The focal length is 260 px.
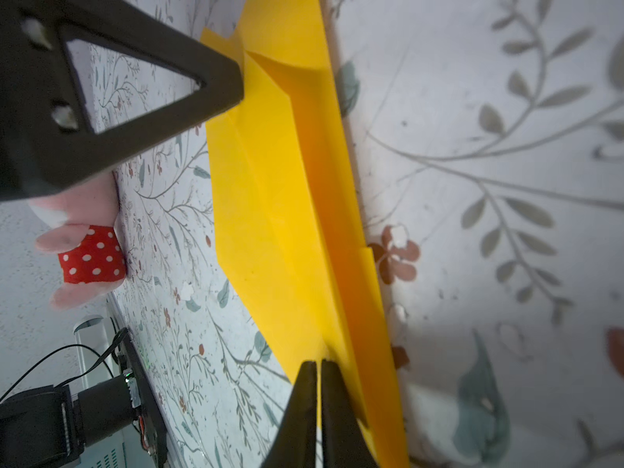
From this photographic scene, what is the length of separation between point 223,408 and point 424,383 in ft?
0.524

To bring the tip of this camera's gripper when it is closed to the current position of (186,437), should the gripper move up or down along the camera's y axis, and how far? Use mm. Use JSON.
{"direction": "down", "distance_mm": 135}

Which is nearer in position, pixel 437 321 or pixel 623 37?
pixel 623 37

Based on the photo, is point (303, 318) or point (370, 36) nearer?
point (370, 36)

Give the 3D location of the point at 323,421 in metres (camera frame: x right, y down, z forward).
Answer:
(0.003, 0.046, 0.070)

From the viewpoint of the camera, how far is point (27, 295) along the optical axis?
1.678 feet

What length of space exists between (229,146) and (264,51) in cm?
4.6

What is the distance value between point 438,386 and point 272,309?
7.4 cm

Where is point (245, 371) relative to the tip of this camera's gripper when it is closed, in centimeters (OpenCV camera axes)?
(-4.0, 2.5, 5.7)

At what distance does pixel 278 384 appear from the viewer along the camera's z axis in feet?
0.425

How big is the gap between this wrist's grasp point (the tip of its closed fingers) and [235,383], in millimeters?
94

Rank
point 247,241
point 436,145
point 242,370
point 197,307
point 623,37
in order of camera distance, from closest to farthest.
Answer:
point 623,37
point 436,145
point 247,241
point 242,370
point 197,307

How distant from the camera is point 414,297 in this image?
0.073 meters

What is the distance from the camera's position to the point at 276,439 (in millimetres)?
63

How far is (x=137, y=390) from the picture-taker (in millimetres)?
358

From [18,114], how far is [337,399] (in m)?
0.114

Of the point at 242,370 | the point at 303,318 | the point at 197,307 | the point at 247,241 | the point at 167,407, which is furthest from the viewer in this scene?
the point at 167,407

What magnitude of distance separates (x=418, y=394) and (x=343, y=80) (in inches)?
3.60

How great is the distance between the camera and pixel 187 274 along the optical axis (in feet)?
0.670

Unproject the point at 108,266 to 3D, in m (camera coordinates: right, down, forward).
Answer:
(-0.263, 0.039, 0.350)

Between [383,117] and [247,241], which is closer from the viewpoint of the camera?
[383,117]

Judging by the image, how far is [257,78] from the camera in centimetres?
10.7

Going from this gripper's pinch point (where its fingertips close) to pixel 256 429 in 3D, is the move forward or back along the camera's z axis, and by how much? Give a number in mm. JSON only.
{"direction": "forward", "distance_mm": 57}

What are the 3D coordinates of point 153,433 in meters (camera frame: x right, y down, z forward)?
(-0.187, 0.220, 0.322)

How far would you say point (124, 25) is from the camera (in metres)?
0.090

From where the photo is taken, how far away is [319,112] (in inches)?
3.37

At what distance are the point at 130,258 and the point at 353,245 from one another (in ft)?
1.211
